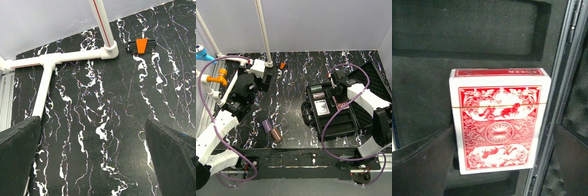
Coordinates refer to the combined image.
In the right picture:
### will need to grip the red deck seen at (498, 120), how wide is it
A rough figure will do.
Maybe 7 cm.

